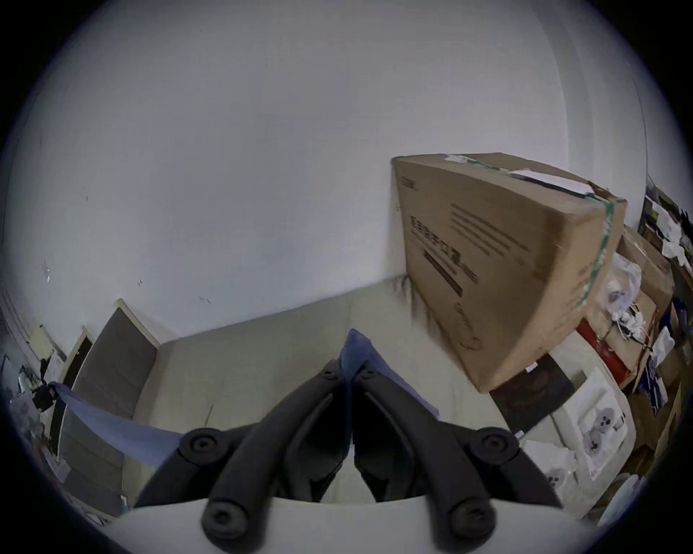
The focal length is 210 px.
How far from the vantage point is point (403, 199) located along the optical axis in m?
0.681

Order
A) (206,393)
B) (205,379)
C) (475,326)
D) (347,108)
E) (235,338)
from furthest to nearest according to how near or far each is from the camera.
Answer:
(235,338), (205,379), (206,393), (347,108), (475,326)

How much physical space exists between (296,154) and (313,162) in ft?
0.202

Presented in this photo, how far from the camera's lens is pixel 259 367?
0.651 m

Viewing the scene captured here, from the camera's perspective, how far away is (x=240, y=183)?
0.582 meters

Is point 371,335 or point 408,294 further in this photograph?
point 408,294

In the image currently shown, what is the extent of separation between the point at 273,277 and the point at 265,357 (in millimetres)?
319

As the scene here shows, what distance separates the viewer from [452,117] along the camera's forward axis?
54.5 centimetres

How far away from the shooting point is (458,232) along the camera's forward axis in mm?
410

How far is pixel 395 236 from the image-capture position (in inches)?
31.64

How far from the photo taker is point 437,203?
0.461 meters

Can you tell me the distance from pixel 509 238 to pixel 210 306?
1.083 metres

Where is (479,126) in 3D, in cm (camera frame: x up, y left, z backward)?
(61.3, -53.9, -56.1)

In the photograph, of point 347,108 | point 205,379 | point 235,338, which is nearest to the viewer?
point 347,108

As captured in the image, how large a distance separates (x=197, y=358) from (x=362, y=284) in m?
0.848

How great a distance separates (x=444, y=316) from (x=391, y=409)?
2.015ft

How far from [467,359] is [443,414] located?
168 millimetres

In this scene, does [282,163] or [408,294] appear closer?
[282,163]

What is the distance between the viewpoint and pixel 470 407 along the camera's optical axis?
40.1cm

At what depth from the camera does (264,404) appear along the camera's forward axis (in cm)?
53.1

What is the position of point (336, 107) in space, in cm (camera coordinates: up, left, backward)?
(53.5, 3.0, -50.1)

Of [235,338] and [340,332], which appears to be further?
[235,338]

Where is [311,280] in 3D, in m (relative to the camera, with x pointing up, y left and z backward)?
(-0.014, 0.145, -0.848)
